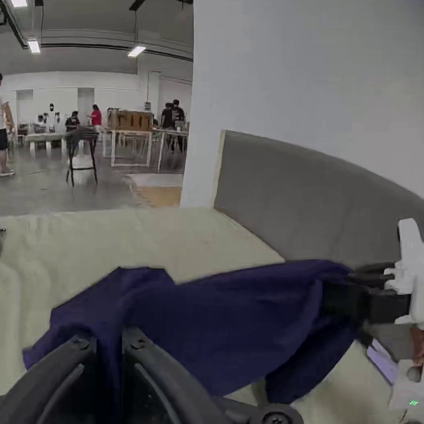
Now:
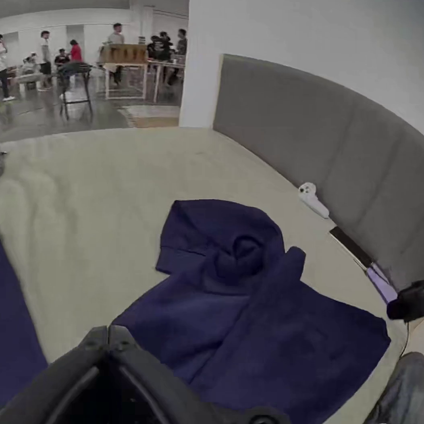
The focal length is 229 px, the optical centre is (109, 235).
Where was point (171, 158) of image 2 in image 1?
[170, 248]
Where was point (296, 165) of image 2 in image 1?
[297, 246]
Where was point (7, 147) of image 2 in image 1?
[7, 223]
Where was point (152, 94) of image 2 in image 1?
[156, 162]
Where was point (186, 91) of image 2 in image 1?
[188, 165]
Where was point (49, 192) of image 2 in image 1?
[44, 286]
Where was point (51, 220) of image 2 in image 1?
[43, 320]
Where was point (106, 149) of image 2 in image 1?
[105, 237]
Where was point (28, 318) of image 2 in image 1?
hidden
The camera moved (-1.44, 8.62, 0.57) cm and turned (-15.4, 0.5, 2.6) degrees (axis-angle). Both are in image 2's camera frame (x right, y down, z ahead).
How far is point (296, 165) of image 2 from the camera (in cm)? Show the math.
In image 1: (297, 246)
Lens distortion: too large to triangulate
Depth by eye ~ 56.4 cm
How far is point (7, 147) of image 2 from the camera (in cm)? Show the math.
In image 1: (7, 223)
Lens distortion: too large to triangulate
Depth by eye ~ 75.8 cm
